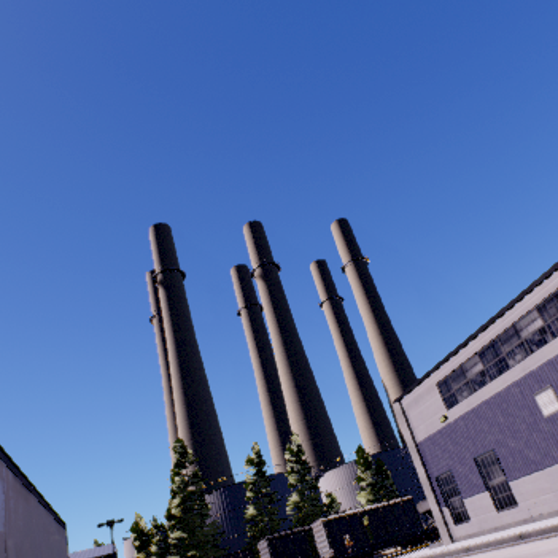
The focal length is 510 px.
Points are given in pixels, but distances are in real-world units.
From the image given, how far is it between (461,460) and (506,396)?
15.4ft

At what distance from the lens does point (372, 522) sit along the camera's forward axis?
5282cm

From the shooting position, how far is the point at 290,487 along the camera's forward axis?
201ft

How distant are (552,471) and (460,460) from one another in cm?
540

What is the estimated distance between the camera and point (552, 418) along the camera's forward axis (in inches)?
724

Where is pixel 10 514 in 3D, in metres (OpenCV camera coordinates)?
(-4.38, 3.89, 8.05)

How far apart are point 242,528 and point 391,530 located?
2061 centimetres

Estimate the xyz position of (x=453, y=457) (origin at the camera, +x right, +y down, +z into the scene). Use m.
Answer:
(8.59, 8.82, 23.77)

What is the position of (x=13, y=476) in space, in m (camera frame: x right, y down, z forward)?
(-4.63, 3.50, 8.69)

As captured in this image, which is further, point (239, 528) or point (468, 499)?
point (239, 528)

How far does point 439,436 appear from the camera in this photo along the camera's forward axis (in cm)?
2476

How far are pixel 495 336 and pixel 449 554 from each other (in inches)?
351

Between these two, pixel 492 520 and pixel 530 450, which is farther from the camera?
pixel 492 520

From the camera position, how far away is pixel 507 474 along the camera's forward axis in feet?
67.3

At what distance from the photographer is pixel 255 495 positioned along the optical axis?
5645 centimetres

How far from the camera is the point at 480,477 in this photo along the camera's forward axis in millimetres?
21962

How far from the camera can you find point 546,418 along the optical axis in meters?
18.7

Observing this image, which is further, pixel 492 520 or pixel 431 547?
pixel 431 547

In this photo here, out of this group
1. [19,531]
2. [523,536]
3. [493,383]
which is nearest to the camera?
[19,531]

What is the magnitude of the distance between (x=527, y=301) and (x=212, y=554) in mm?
51516

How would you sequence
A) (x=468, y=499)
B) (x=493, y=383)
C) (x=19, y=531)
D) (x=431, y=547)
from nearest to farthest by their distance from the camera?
1. (x=19, y=531)
2. (x=493, y=383)
3. (x=468, y=499)
4. (x=431, y=547)

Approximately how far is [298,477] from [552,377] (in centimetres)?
4877

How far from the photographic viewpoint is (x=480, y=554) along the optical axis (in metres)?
14.8
